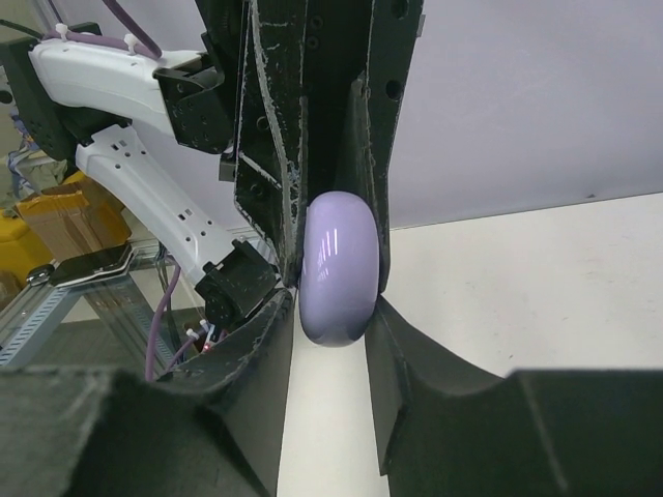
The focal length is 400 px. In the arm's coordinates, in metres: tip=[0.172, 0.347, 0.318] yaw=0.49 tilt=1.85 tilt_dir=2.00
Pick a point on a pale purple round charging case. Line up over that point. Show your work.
Pale purple round charging case: pixel (342, 247)
Where the gripper would land: (329, 299)
Gap right in the image ≈ 0.012 m
Gap up in the image ≈ -0.019 m (measured in the arm's xy plane; from this camera angle, the point appears above the landing spot)
Image right, in the arm's axes = (cos(yaw), sin(yaw)) = (cos(0.49), sin(0.49)) = (0.882, 0.471)
Image up, in the arm's axes = (-sin(yaw), cos(yaw)) = (-0.471, 0.882)
Move = gap right × image right + gap up × image up = 0.012 × (0.882, 0.471) + (-0.019) × (-0.471, 0.882) = (0.020, -0.011) m
Goal = tip + move = (0.172, 0.347) + (0.020, -0.011) = (0.192, 0.336) m
Distance to move = √(0.020² + (-0.011)²) = 0.023 m
Lined up already (within 0.02 m)? 0.023 ≥ 0.02, so no
